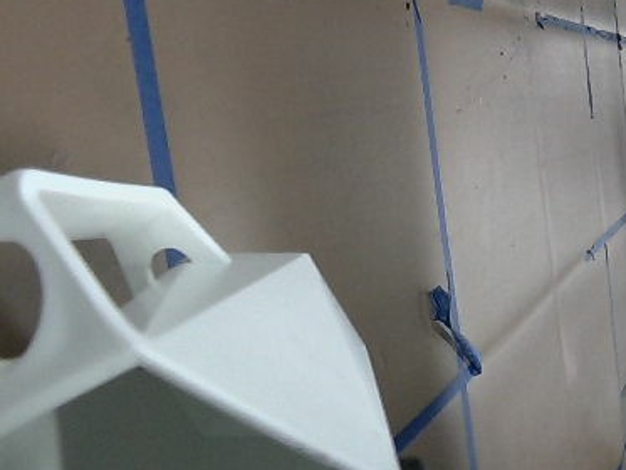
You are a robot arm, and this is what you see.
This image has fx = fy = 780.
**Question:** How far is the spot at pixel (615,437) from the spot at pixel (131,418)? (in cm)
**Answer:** 80.6cm

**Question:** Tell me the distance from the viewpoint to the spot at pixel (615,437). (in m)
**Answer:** 0.871m

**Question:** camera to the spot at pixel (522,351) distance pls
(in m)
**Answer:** 0.597m

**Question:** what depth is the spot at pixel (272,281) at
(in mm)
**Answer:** 180mm

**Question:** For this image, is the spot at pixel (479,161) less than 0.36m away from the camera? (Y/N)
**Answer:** N

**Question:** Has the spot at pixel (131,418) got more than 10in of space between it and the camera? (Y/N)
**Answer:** N

